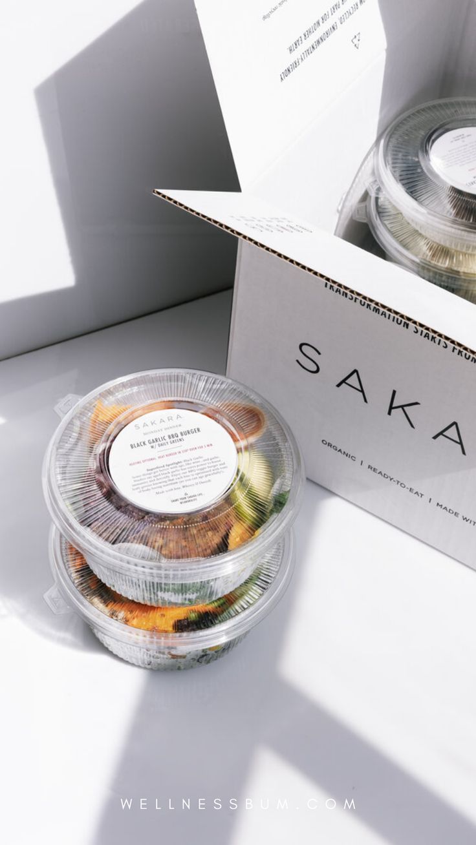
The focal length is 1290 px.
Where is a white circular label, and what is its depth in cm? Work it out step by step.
Position in the image: (173, 460)
Endpoints: (109, 464), (236, 459)
Apparent span = sqrt((236 - 109)^2 + (464 - 459)^2) = 127 px
Physical span: about 8.7 cm
Distance from the camera = focal length * physical span / apparent span = 1290 * 8.7 / 127 = 88.4 cm
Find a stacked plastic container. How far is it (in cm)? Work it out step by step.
Position in the image: (173, 513)
Endpoints: (160, 666), (180, 369)
Apparent span = sqrt((180 - 160)^2 + (666 - 369)^2) = 298 px
Physical span: about 20.6 cm
Distance from the camera = focal length * physical span / apparent span = 1290 * 20.6 / 298 = 89.2 cm
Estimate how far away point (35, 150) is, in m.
0.99
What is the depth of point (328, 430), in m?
1.02
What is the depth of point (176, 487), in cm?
87.7
